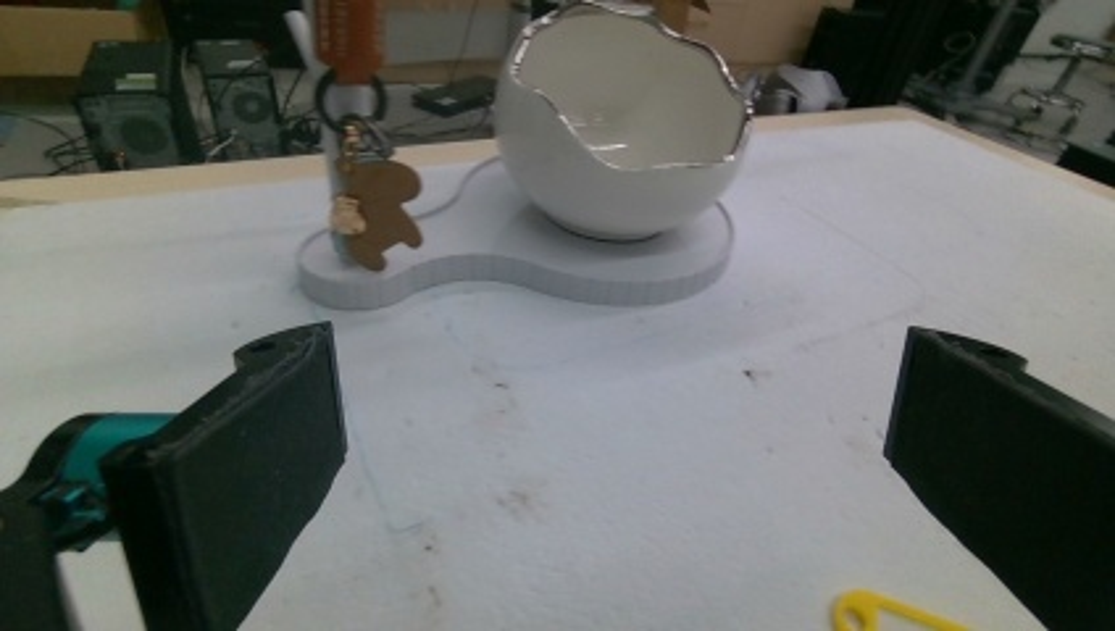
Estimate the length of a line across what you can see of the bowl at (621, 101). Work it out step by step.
Real span ≈ 12.6 cm
Edges: (506, 62), (725, 188)
Apparent span = sqrt((725 - 506)^2 + (188 - 62)^2) = 253 px
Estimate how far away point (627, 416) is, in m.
0.237
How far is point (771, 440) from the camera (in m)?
0.236
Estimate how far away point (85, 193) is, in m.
0.352
